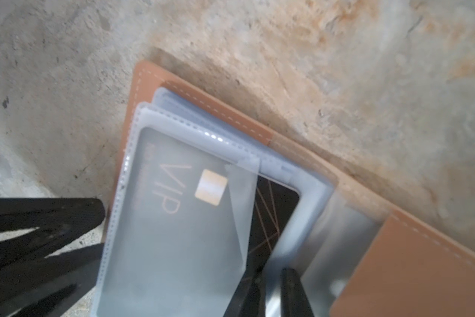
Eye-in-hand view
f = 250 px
**Would you need to slide right to line up with the tan cover at (424, 295)? Reply YES or NO.**
YES

